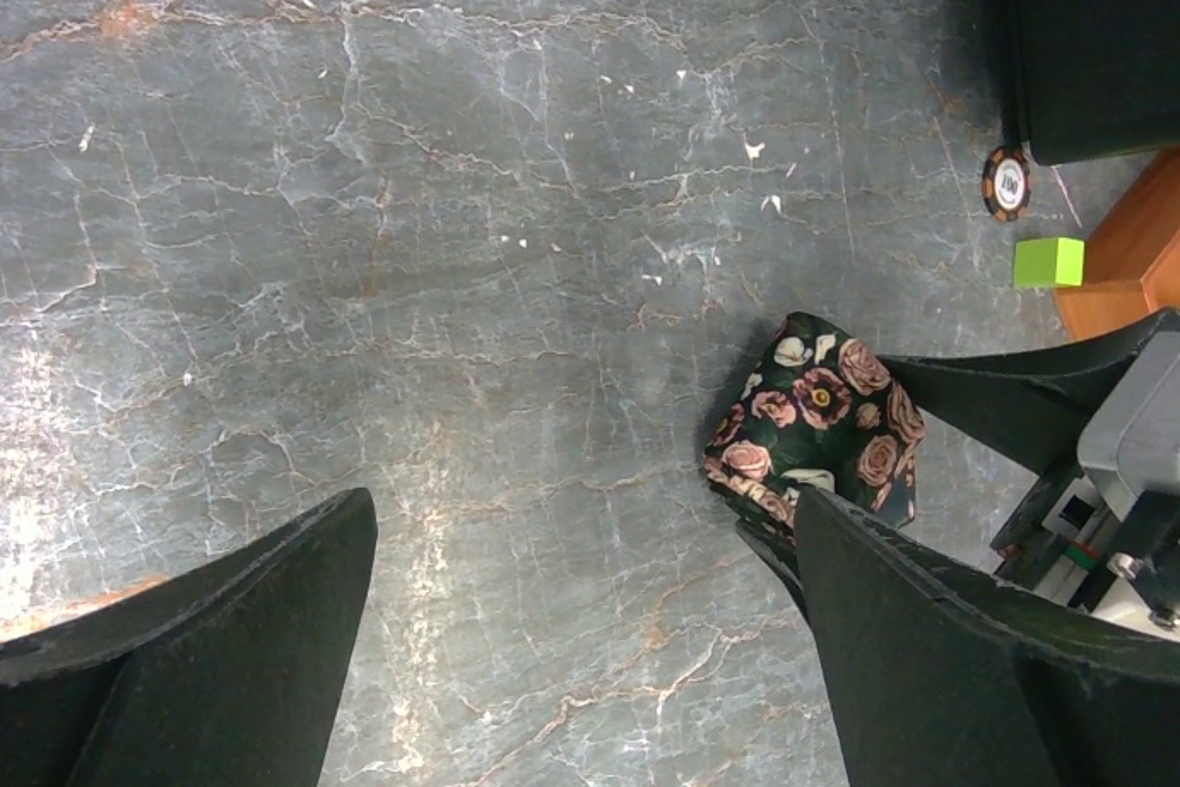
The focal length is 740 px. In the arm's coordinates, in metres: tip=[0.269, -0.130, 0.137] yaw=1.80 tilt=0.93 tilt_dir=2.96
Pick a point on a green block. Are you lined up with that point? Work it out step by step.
Green block: at (1047, 257)
Where the gripper would land if it went straight down: (417, 448)
Error right in the image ≈ 0.340 m
Error up in the image ≈ 0.085 m
Image right, in the arm's axes = (cos(yaw), sin(yaw)) = (cos(1.80), sin(1.80)) = (-0.227, 0.974)
Image up, in the arm's axes = (-sin(yaw), cos(yaw)) = (-0.974, -0.227)
Move = error right · image right + error up · image up = 0.340 · (-0.227, 0.974) + 0.085 · (-0.974, -0.227) = (-0.160, 0.312) m
New position = tip + move = (0.269, -0.130) + (-0.160, 0.312) = (0.109, 0.182) m
Length of the move = √((-0.160)² + 0.312²) = 0.351 m
Lined up (within 0.02 m)? 0.351 ≥ 0.02, so no
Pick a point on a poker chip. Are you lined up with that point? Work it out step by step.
Poker chip: at (1006, 166)
Where the gripper would land if it went straight down: (417, 448)
Error right in the image ≈ 0.323 m
Error up in the image ≈ 0.135 m
Image right, in the arm's axes = (cos(yaw), sin(yaw)) = (cos(1.80), sin(1.80)) = (-0.227, 0.974)
Image up, in the arm's axes = (-sin(yaw), cos(yaw)) = (-0.974, -0.227)
Move = error right · image right + error up · image up = 0.323 · (-0.227, 0.974) + 0.135 · (-0.974, -0.227) = (-0.205, 0.284) m
New position = tip + move = (0.269, -0.130) + (-0.205, 0.284) = (0.064, 0.154) m
Length of the move = √((-0.205)² + 0.284²) = 0.350 m
Lined up (within 0.02 m)? 0.350 ≥ 0.02, so no
